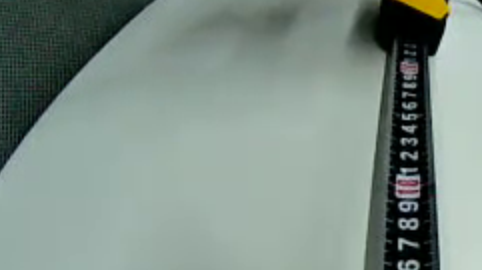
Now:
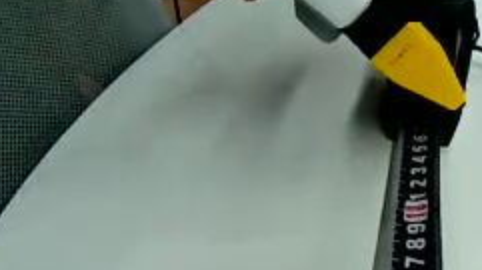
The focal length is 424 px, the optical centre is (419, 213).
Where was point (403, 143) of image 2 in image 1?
[396, 53]
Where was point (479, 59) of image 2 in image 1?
out of view
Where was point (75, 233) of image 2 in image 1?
[102, 136]
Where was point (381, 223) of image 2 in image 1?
[379, 109]
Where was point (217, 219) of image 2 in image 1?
[237, 112]
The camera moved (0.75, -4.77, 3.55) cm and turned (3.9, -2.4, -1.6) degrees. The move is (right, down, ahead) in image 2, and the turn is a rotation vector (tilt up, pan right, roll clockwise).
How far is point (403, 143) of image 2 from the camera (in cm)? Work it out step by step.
Match in image 1: (396, 53)
Lens distortion: too large to triangulate
Depth by eye: about 22.6 cm
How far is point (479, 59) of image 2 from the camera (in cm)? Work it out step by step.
Match in image 1: out of view, so can't triangulate
Depth by eye: about 34.0 cm
